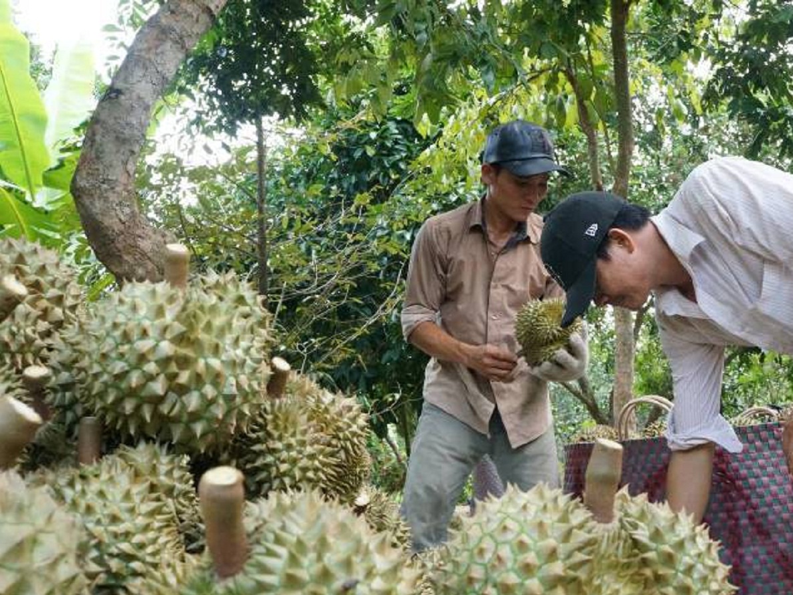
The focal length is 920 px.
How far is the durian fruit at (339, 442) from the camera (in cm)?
154.8
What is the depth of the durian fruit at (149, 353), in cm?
122.6
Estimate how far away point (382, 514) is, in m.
1.588
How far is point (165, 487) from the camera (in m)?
1.196
